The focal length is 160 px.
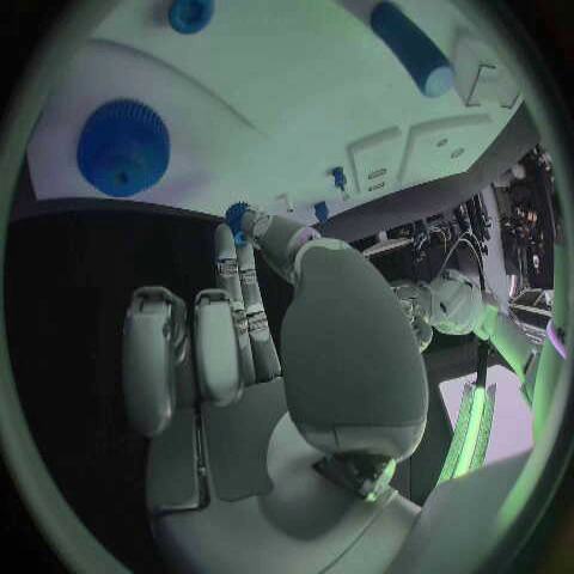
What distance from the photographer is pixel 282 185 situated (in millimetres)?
166

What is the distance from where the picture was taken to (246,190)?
0.514 feet

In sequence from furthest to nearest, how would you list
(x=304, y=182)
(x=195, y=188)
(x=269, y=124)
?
(x=304, y=182)
(x=195, y=188)
(x=269, y=124)

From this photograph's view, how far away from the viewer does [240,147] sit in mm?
100

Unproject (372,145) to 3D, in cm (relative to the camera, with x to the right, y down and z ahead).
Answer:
(8.1, -10.2, 11.1)

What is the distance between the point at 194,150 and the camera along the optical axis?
0.086 metres

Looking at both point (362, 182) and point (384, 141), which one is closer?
point (384, 141)

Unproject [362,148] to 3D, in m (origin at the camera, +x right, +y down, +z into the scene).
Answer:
(0.072, -0.100, 0.116)

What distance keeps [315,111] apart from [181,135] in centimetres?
8.6

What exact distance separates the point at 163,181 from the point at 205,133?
0.053m

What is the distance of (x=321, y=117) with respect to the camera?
0.286 ft

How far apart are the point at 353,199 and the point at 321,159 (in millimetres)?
130

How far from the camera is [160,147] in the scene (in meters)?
0.064

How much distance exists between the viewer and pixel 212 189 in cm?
13.5

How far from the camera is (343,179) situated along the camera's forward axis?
15.4 centimetres

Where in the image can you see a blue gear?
(123,146)

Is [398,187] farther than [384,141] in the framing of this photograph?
Yes

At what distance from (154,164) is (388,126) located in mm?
177
